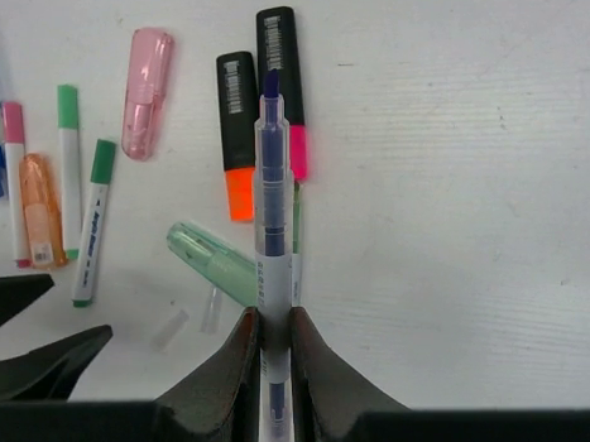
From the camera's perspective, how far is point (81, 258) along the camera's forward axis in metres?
0.347

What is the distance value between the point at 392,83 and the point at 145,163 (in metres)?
0.171

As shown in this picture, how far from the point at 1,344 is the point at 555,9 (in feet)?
1.451

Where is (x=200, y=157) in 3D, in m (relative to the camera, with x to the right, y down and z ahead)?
(-0.063, -0.042, 0.333)

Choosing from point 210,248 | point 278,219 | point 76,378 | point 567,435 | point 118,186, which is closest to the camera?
point 567,435

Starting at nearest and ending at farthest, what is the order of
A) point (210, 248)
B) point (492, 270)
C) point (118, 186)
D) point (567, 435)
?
point (567, 435) → point (492, 270) → point (210, 248) → point (118, 186)

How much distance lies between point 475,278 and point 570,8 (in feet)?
0.516

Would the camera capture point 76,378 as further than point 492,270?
No

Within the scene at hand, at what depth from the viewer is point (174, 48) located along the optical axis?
334mm

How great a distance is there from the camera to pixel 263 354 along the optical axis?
147 mm

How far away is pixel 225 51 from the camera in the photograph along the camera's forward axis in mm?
326

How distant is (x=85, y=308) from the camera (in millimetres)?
359

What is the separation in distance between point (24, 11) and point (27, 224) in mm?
154

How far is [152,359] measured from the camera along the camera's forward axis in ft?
1.142

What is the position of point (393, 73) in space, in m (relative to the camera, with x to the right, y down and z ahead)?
(0.059, -0.087, 0.303)

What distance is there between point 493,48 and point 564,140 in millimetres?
65

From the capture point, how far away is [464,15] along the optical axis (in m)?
0.292

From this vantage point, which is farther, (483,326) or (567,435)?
(483,326)

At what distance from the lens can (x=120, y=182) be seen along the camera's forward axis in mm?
348

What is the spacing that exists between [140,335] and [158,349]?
1.7cm

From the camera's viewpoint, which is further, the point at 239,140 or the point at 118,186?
the point at 118,186

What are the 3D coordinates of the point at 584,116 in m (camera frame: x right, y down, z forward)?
(0.160, -0.057, 0.280)

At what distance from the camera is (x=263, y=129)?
0.116 m
